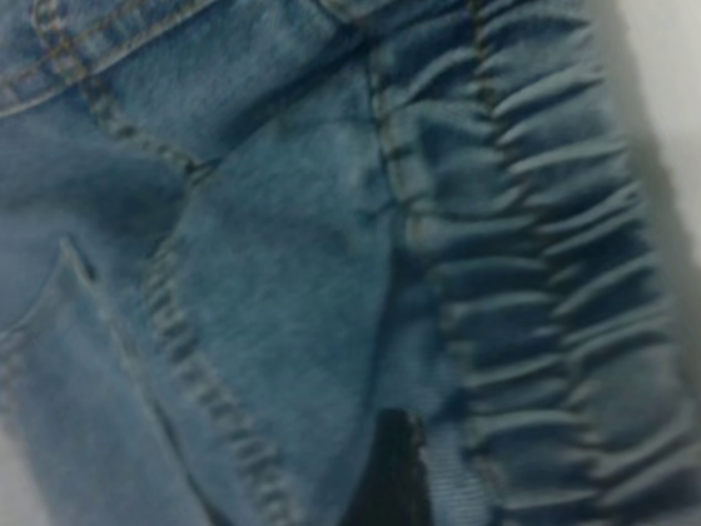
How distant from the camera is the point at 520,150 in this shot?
0.131 metres

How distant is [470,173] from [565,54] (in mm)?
25

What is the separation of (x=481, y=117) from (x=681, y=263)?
0.134ft

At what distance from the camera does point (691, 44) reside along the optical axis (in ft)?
0.369

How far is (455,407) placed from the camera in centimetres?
14.3

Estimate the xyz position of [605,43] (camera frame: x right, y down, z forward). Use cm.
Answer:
(3.9, -3.4, 12.0)

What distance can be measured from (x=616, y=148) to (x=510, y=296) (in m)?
0.031

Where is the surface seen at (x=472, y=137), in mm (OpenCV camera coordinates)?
(22, -22, 135)

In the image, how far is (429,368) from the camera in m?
0.145

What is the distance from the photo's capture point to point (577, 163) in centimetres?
12.6

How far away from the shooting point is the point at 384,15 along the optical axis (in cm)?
13.9

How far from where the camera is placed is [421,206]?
0.461 ft

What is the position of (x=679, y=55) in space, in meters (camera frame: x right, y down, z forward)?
(0.048, -0.031, 0.114)

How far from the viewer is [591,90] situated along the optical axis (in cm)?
12.3

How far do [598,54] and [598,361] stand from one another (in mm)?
50

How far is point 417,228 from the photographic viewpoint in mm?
142

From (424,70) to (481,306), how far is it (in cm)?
4.4

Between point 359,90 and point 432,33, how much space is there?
1.9 cm
